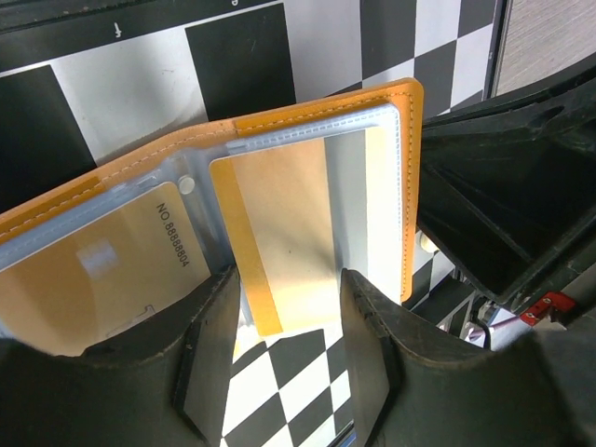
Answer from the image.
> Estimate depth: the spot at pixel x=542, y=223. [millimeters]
128 millimeters
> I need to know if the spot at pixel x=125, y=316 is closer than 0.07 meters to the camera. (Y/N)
N
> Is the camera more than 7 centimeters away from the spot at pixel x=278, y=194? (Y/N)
Y
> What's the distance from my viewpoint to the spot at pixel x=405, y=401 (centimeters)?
6.1 centimeters
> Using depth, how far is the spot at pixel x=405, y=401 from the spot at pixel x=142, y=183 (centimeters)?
8.6 centimeters
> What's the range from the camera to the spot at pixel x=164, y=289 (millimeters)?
124 millimeters
